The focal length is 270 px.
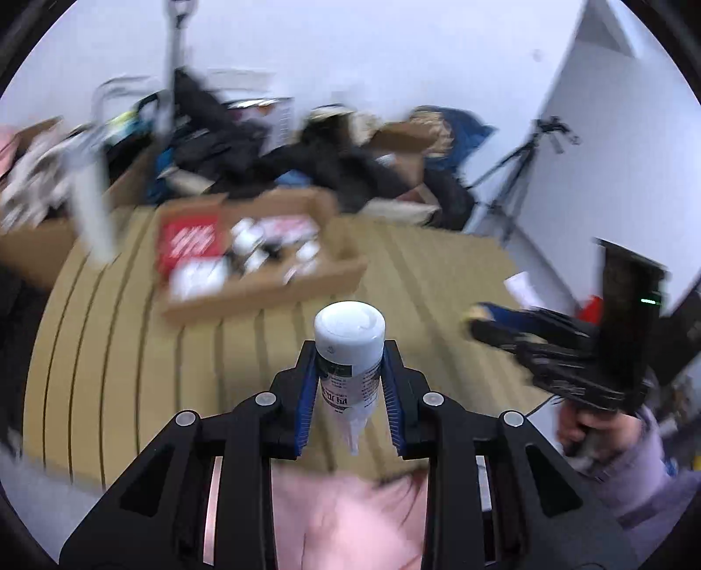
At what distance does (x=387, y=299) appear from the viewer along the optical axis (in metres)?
0.473

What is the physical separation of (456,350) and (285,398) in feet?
1.388

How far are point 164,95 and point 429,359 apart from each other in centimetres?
102.9

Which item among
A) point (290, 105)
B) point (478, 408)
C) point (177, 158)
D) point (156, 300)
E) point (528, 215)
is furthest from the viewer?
point (528, 215)

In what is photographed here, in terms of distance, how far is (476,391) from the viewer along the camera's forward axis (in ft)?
1.269

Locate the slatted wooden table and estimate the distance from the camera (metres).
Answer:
(132, 350), 0.265 metres

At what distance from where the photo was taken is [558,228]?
1.811m

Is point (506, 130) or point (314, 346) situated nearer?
point (314, 346)

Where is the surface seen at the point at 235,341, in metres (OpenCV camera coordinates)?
(-0.151, 0.084, 0.333)

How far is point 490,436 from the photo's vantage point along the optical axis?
0.199ft

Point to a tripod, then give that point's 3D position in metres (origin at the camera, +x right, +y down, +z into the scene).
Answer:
[517,175], at (0.799, -0.485, 1.024)

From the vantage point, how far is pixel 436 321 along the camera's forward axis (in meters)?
0.471

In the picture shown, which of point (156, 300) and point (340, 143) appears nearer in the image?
point (156, 300)

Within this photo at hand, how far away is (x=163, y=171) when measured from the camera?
51.4cm

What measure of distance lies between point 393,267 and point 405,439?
1.595 ft

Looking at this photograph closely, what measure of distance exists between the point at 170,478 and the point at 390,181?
2.125 feet

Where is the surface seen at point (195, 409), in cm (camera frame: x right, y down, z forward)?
(-17.9, 15.4, 25.4)

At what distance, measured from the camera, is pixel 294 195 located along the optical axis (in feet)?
1.615

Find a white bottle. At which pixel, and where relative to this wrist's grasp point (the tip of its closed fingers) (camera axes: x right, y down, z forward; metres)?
(349, 350), offset (0.001, -0.008, -0.032)

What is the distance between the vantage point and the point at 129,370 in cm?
24.8
